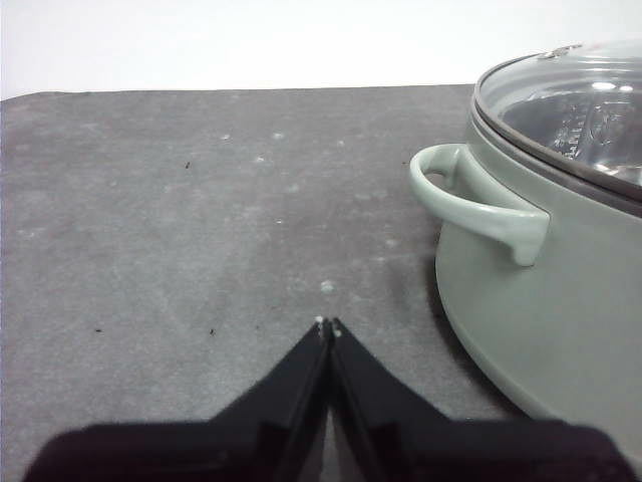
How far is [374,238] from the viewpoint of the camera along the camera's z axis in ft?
1.26

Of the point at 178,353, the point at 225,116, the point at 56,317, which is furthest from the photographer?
the point at 225,116

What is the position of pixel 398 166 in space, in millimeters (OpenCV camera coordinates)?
(77, -83, 500)

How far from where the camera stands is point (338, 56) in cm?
73.3

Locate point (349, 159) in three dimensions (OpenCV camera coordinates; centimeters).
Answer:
(2.4, -9.4, 51.7)

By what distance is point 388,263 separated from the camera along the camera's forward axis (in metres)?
0.35

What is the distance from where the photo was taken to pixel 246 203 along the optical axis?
0.43 meters

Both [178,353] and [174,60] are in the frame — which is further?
[174,60]

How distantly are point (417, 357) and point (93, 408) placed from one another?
0.609ft

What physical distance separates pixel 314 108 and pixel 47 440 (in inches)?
20.97

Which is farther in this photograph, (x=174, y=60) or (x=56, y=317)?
(x=174, y=60)

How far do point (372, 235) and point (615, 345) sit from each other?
23.3 cm

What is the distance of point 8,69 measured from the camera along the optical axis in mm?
723

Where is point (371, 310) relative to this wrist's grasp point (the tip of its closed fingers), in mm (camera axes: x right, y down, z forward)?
(30, 20, 179)

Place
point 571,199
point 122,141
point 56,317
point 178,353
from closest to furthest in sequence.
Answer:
point 571,199 → point 178,353 → point 56,317 → point 122,141

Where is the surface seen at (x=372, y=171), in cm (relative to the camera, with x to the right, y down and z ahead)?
(4.8, -7.6, 49.1)

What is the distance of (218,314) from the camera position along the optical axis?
30.9 centimetres

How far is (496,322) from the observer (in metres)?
0.21

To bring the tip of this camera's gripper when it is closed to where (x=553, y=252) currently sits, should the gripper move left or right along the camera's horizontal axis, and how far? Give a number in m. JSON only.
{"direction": "right", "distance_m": 0.087}

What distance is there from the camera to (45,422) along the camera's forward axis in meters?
0.24

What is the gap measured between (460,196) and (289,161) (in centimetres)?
31.9

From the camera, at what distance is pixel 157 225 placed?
0.40m

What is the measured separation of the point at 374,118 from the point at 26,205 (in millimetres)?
421

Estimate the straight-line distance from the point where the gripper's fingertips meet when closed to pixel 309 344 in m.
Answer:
0.02

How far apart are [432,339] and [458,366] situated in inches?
0.94

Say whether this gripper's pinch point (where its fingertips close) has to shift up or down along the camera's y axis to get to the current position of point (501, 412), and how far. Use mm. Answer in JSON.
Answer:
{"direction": "down", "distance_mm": 64}

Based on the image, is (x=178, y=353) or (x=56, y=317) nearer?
(x=178, y=353)
